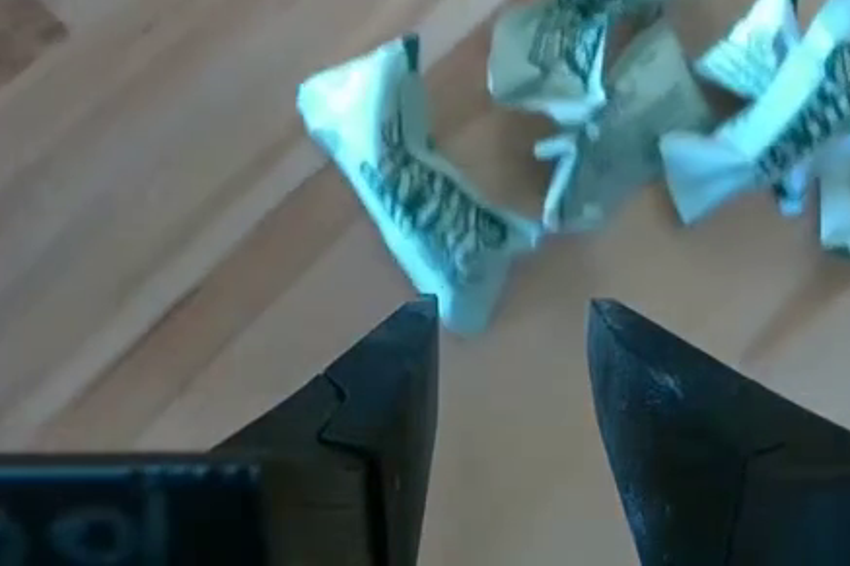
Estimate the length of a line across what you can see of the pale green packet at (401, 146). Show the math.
Real span ≈ 5.1 cm
Opposite edges: (348, 63), (499, 296)
Apparent span = sqrt((499 - 348)^2 + (296 - 63)^2) = 278 px
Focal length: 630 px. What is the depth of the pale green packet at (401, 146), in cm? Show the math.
Distance = focal length * real span / apparent span = 630 * 5.1 / 278 = 11.6 cm
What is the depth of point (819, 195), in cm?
15.5
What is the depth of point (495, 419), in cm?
13.3
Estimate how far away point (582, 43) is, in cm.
12.0
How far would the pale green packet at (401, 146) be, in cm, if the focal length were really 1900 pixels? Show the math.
Distance = focal length * real span / apparent span = 1900 * 5.1 / 278 = 34.9 cm
